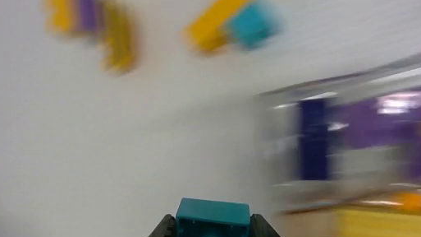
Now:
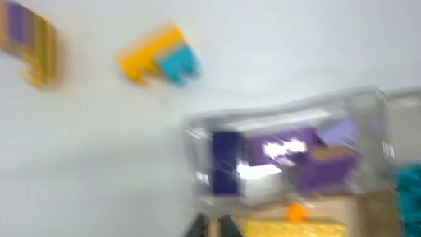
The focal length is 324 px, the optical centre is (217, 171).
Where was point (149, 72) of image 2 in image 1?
[222, 38]
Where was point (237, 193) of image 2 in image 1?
[328, 178]
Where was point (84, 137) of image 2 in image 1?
[164, 118]
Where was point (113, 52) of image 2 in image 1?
[183, 21]
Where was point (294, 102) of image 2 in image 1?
[411, 49]
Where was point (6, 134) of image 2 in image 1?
[100, 121]
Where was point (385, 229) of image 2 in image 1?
out of view
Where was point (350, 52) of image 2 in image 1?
out of view
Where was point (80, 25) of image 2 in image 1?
out of view
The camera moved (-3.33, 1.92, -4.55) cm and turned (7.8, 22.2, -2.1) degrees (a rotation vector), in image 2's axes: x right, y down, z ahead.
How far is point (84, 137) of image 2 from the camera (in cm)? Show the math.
In image 1: (164, 118)
Lens distortion: small
Corrected for the turn = (164, 118) rotated by (-7.8, -22.2, 2.1) degrees = (22, 154)
Parallax in x = 22 - 84 = -62 px
Pixels from centre = 22 - 217 = -195 px
Depth = (focal length · move right - pixels from centre · move ahead) / parallax = (324 · (-3.33) - (-195) · (-4.55)) / (-62) = (-1078.92 - 887.25) / (-62) = -1966.17 / (-62) = 31.7 cm
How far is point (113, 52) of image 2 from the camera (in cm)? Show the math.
In image 1: (183, 21)
Lens distortion: small
Corrected for the turn = (183, 21) rotated by (-7.8, -22.2, 2.1) degrees = (55, 54)
Parallax in x = 55 - 113 = -58 px
Pixels from centre = 55 - 217 = -162 px
Depth = (focal length · move right - pixels from centre · move ahead) / parallax = (324 · (-3.33) - (-162) · (-4.55)) / (-58) = (-1078.92 - 737.1) / (-58) = -1816.02 / (-58) = 31.3 cm
